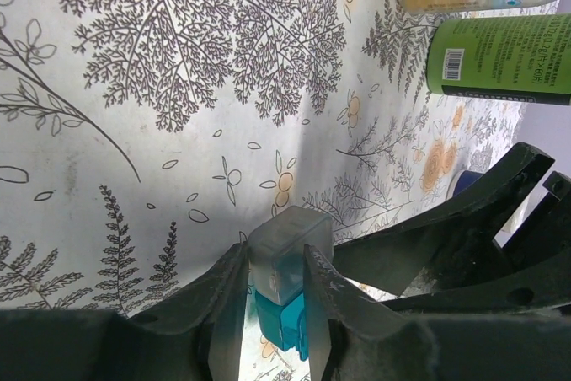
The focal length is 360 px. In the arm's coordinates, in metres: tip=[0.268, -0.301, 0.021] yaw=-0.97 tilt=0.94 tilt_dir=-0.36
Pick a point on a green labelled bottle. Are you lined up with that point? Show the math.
Green labelled bottle: at (525, 58)
Going straight down, the gripper lands at: (273, 251)
Error right in the picture ≈ 0.164 m
Error up in the picture ≈ 0.074 m
Picture right, in the arm's axes = (cos(yaw), sin(yaw)) = (cos(-0.97), sin(-0.97)) = (0.565, -0.825)
Picture up, in the arm's axes = (-sin(yaw), cos(yaw)) = (0.825, 0.565)
Move = error right × picture right + error up × picture up = 0.164 × (0.565, -0.825) + 0.074 × (0.825, 0.565) = (0.154, -0.093) m
Target = tip + move = (0.268, -0.301) + (0.154, -0.093) = (0.422, -0.394) m
Distance to move = √(0.154² + (-0.093)²) = 0.180 m
Lined up (within 0.02 m)? 0.180 ≥ 0.02, so no
